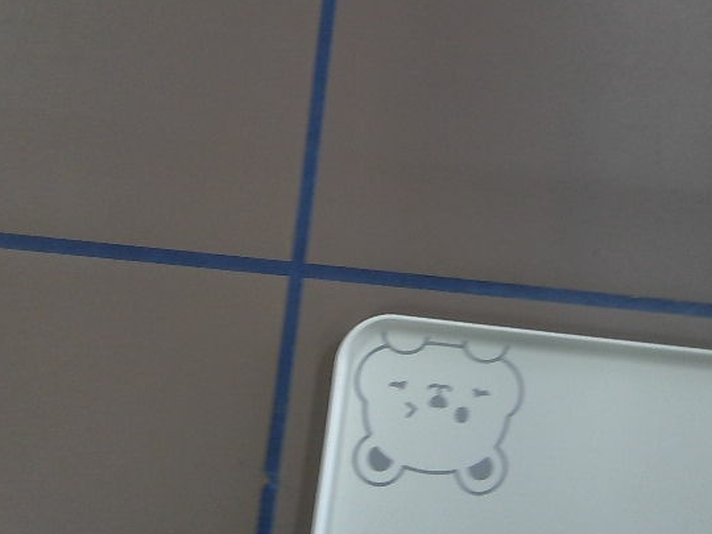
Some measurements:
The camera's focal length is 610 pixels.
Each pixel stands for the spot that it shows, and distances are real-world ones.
The segment joining pixel (616, 210) and pixel (492, 431) has a length of 185 millimetres.
The segment joining pixel (179, 248) and pixel (170, 203) has a length of 30 millimetres.
The segment joining pixel (390, 23) and pixel (81, 183) has a length of 239 millimetres.
